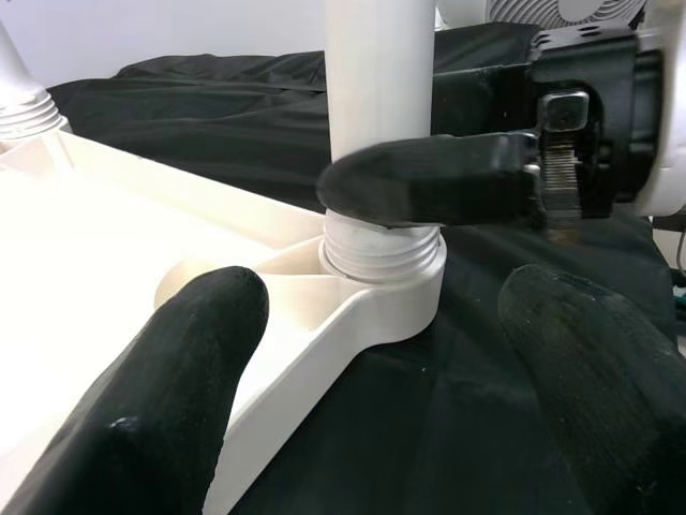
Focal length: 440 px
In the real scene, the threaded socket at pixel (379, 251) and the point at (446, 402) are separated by seven centimetres, point to point.
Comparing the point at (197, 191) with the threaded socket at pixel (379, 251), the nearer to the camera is the threaded socket at pixel (379, 251).
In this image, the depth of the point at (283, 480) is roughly sixteen centimetres.
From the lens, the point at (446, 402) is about eighteen centimetres away.
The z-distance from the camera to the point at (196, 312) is seven centimetres.
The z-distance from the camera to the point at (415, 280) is seventeen centimetres.
